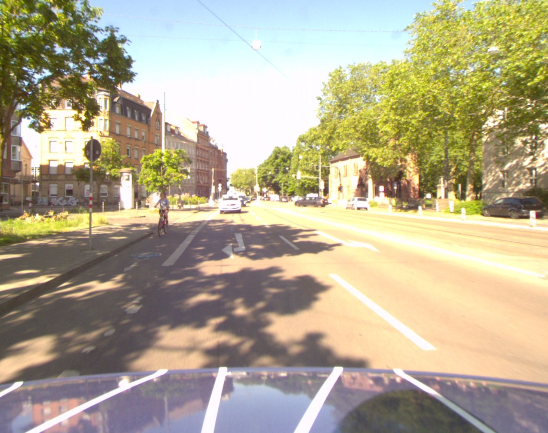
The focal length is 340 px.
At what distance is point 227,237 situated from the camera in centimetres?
1285

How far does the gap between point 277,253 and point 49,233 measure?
8814 millimetres

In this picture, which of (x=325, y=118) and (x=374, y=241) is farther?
(x=325, y=118)

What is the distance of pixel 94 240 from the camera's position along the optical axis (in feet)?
35.5

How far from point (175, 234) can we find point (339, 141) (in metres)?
35.8

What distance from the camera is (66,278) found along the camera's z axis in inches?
243

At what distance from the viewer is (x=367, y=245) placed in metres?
10.8

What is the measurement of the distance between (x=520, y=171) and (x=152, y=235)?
3820 centimetres

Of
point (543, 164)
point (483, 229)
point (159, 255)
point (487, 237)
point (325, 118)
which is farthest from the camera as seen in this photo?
point (325, 118)

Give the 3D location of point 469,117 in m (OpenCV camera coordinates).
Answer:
(16.98, -8.93, 33.05)

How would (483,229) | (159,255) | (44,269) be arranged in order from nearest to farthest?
(44,269), (159,255), (483,229)

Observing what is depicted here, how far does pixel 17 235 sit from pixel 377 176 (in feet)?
170

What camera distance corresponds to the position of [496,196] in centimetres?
4099

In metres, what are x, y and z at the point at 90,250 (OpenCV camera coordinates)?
(-4.94, 0.90, 8.49)

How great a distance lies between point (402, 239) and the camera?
1218cm

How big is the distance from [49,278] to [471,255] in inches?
373

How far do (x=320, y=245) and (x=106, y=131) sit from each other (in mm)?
49600

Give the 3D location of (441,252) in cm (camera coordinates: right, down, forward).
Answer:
(412, 88, 950)

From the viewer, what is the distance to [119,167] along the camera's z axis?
1356 inches

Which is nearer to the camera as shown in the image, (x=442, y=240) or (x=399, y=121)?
(x=442, y=240)

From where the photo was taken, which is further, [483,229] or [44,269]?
[483,229]

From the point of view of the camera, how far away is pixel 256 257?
878 centimetres

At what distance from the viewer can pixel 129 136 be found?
182 feet
